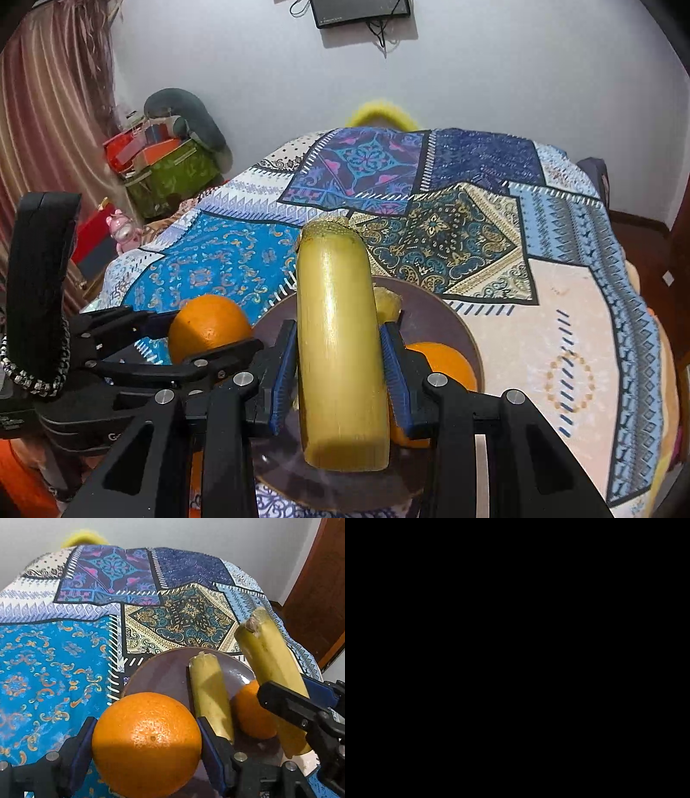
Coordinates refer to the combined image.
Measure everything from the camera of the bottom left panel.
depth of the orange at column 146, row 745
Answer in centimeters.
8
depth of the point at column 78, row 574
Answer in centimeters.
31
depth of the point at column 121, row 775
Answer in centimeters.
7
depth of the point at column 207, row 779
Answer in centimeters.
15
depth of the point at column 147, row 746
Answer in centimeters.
8
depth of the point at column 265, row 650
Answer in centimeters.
10
